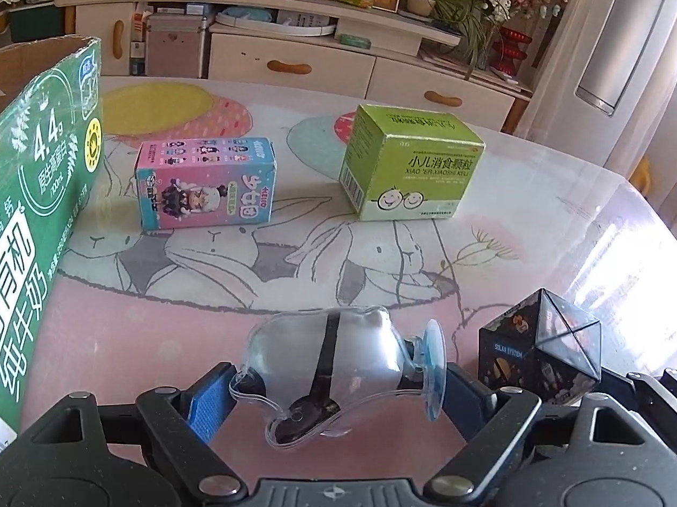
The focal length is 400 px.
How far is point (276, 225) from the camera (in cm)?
25.3
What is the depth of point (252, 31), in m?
1.048
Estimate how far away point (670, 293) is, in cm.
32.1
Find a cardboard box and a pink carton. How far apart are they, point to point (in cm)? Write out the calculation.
Cardboard box: at (409, 163), depth ≈ 24.7 cm
Pink carton: at (192, 182), depth ≈ 21.1 cm
Difference in the image plane ≈ 13.0 cm
Depth difference = 24.7 − 21.1 = 3.6 cm
Distance = √(difference in the image plane² + depth difference²) = √(13.0² + 3.6²) = 13.5 cm
